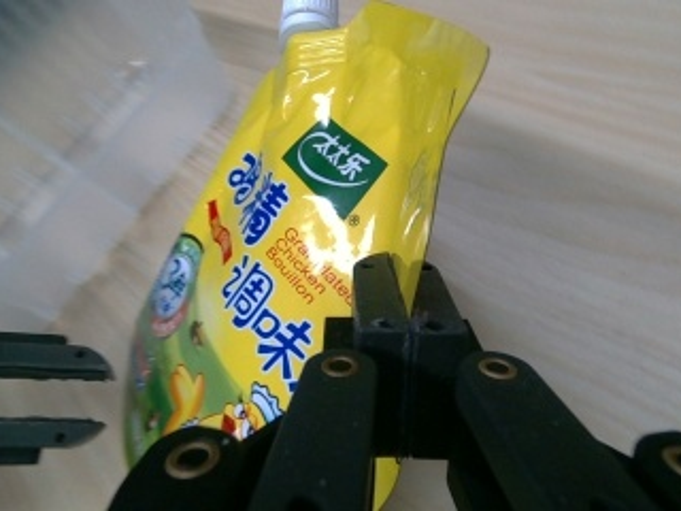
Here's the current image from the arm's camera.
camera-to-point at x=675, y=182 distance: 7.0 inches.
the point at x=613, y=243 camera depth: 6.9 inches.
front-most of the point at x=169, y=109, the point at x=471, y=271: The point at x=471, y=271.
nearer item, the point at x=111, y=452 vs the point at x=184, y=150: The point at x=111, y=452.
the point at x=364, y=365 camera range: 2.8 inches.
distance from the point at x=111, y=452 to the point at x=364, y=365: 8.1 inches.
